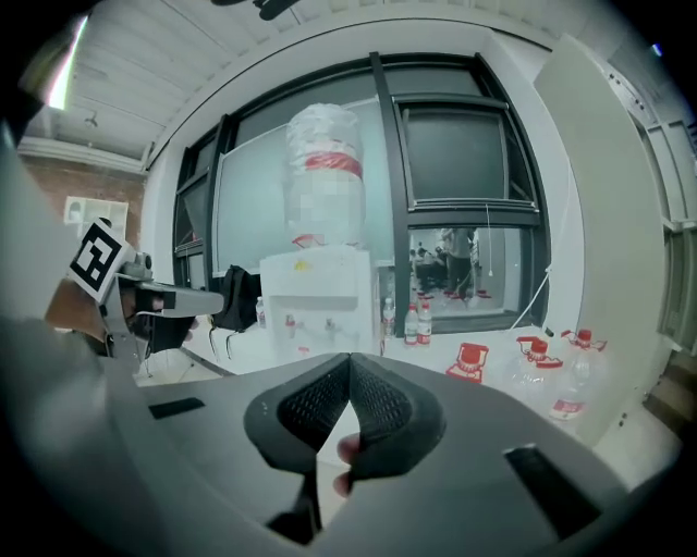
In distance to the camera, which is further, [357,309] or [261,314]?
[261,314]

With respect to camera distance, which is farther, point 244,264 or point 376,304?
point 244,264

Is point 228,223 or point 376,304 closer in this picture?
point 376,304

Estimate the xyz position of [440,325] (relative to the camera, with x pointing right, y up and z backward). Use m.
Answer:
(0.547, -0.316, -0.886)

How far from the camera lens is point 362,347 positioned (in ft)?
1.23

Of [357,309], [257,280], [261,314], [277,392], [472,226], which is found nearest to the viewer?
[277,392]

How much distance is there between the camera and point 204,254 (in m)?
1.29

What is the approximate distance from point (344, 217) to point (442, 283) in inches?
31.90

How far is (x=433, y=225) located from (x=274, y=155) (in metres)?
1.32

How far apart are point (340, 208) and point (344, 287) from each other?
20.4cm

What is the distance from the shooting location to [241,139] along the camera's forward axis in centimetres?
127.9

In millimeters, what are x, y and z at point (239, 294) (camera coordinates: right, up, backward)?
(-783, -152, -1042)

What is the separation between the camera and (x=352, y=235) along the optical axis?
0.46 meters

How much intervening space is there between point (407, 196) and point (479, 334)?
88.8cm

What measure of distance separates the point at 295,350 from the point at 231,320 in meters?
0.89

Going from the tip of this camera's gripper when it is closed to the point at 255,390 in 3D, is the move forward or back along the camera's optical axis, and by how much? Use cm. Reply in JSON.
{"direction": "back", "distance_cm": 5.5}

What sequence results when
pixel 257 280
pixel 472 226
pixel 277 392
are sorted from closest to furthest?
pixel 277 392
pixel 472 226
pixel 257 280

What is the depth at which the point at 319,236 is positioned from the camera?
0.42 metres

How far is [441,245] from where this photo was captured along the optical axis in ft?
2.99

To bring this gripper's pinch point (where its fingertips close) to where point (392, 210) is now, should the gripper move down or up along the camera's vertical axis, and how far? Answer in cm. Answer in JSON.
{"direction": "up", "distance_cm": 39.4}

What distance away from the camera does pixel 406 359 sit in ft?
2.21

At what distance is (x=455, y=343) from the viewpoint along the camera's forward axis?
73.5 cm

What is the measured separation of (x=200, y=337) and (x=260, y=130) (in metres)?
1.97

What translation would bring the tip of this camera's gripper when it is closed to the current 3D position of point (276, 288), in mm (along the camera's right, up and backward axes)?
(-183, 12, -300)

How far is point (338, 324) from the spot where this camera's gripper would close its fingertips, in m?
0.31

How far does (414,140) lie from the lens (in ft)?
2.75

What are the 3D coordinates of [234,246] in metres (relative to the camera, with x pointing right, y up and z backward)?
(-1.019, 0.238, -1.288)
